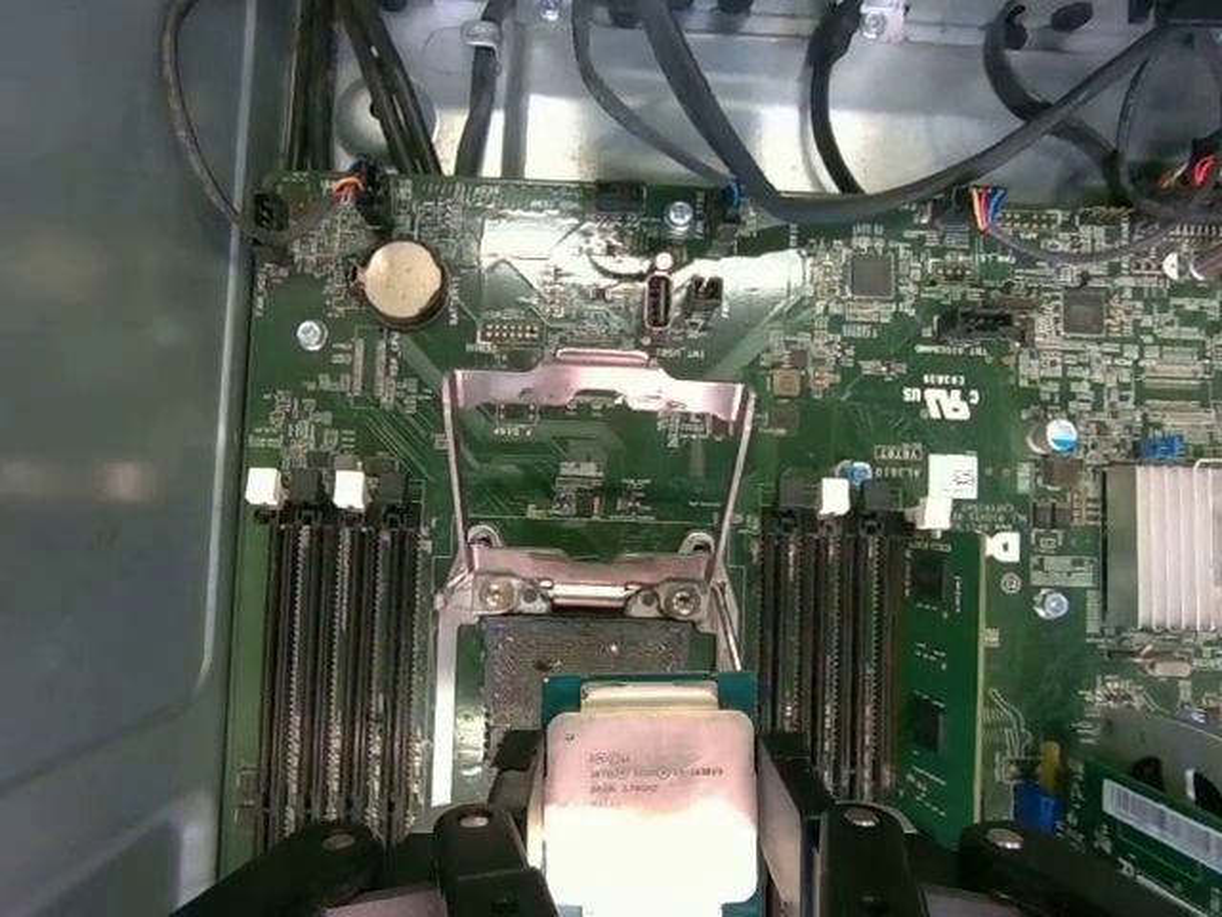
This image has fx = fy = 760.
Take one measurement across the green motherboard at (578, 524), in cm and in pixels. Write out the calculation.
Physical size ≈ 22.3 cm
Endpoints: (243, 524), (1104, 524)
Size in the image = 1104 − 243 = 861 px
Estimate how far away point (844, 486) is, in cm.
17.9
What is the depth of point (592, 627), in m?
0.19
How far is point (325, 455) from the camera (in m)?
0.19
